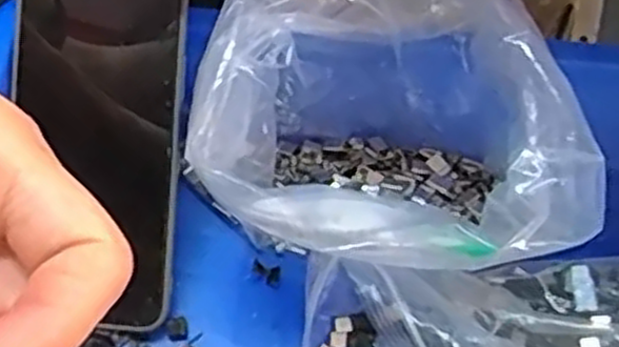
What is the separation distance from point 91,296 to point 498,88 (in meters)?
0.223

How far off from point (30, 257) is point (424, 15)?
8.65 inches

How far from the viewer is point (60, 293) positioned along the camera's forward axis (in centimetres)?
15.7

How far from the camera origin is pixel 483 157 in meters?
0.397

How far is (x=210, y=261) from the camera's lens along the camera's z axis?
0.381 meters

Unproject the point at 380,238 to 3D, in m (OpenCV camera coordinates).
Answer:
(0.026, 0.024, 0.314)

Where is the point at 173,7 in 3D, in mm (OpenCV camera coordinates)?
(-59, -72, 351)

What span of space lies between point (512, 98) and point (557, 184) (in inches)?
1.66

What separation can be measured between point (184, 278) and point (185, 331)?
0.026 meters

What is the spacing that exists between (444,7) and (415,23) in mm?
20

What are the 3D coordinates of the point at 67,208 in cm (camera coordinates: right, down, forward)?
(-5.0, 0.7, 16.6)

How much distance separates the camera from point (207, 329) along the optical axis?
0.363 metres

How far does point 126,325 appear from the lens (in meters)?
0.353

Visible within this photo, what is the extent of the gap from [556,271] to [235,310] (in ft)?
0.461

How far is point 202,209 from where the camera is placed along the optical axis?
39.2cm

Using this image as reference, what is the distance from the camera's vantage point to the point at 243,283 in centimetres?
37.7

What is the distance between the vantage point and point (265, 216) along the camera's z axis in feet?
1.076

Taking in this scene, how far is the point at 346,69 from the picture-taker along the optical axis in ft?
1.179
